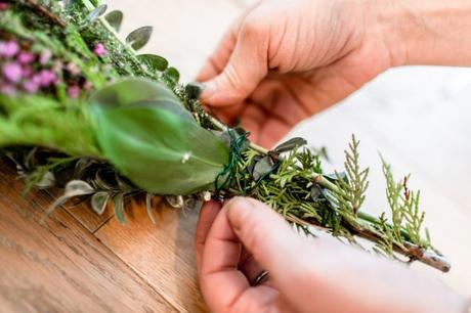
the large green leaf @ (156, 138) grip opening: 52 mm
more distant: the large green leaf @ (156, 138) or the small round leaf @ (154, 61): The small round leaf
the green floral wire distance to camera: 495 mm
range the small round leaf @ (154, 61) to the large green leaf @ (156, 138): 133 mm
